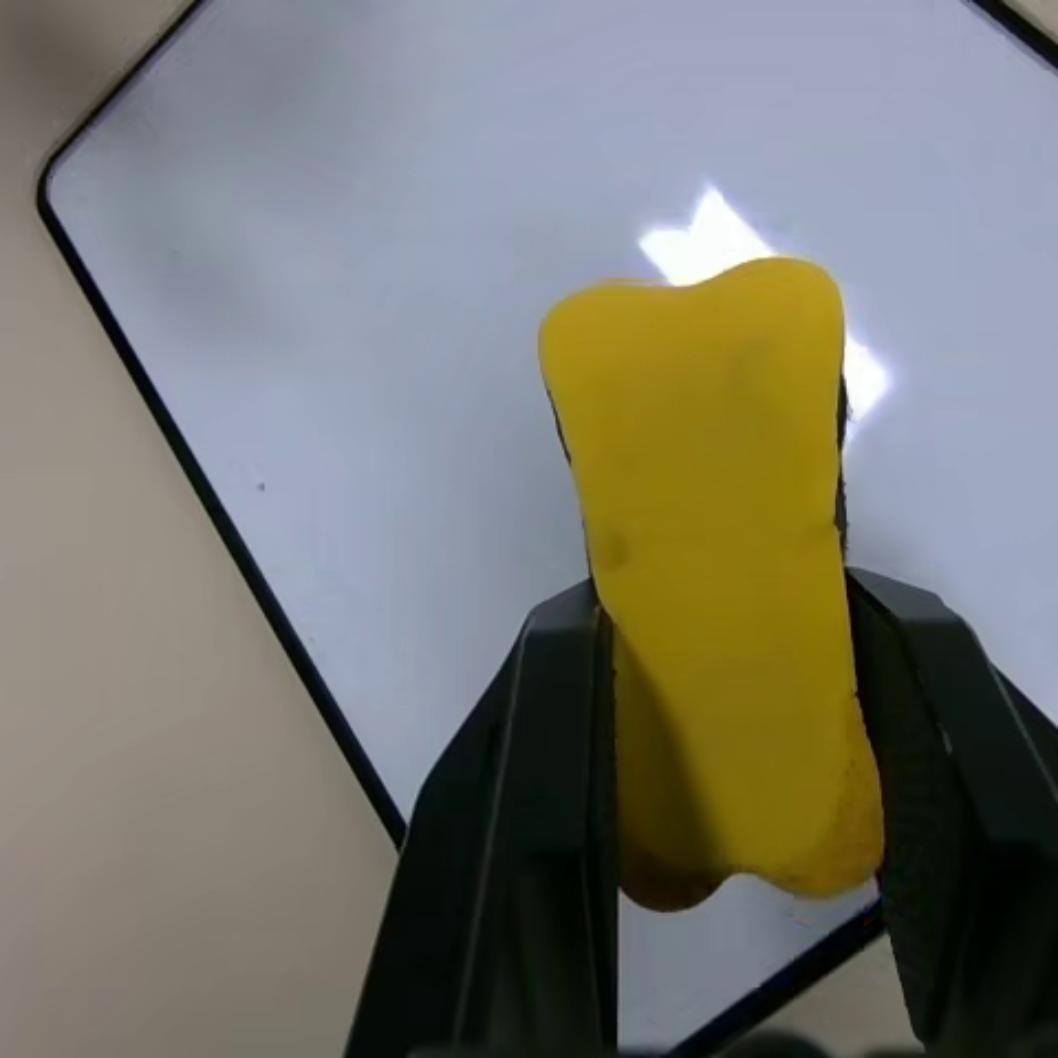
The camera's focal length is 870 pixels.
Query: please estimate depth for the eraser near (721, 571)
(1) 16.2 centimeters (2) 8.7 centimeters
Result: 2
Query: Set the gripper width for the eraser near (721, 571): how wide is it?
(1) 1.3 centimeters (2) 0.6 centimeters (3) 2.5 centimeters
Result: 3
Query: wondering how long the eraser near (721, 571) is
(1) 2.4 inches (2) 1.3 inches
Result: 1
